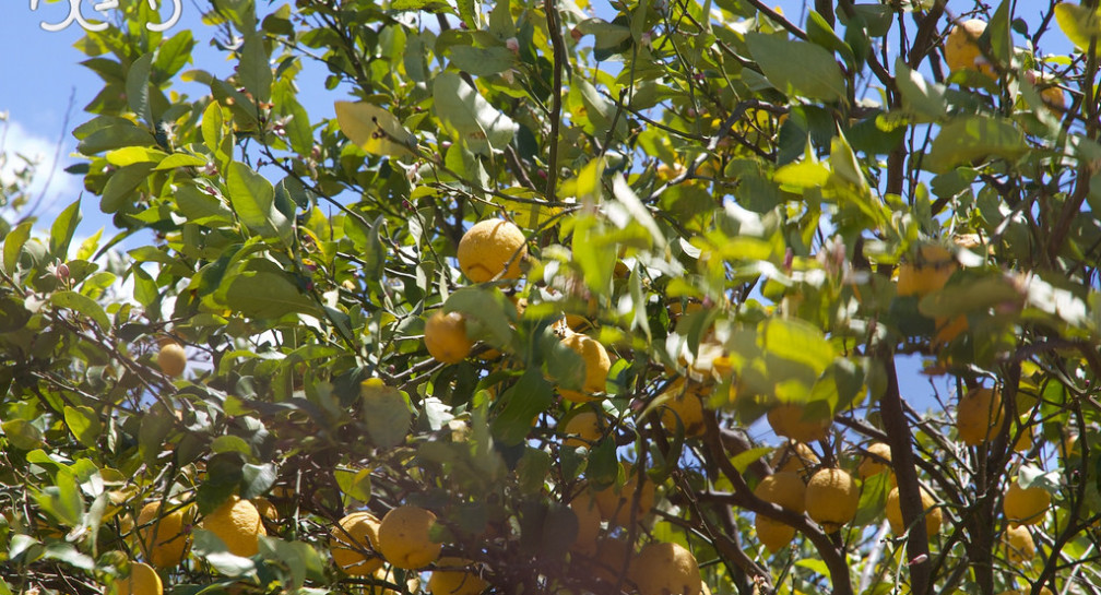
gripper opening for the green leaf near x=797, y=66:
0.05 m.
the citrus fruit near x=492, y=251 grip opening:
0.06 m.
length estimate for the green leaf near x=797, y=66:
0.09 m.
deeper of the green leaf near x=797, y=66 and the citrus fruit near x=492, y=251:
The citrus fruit.
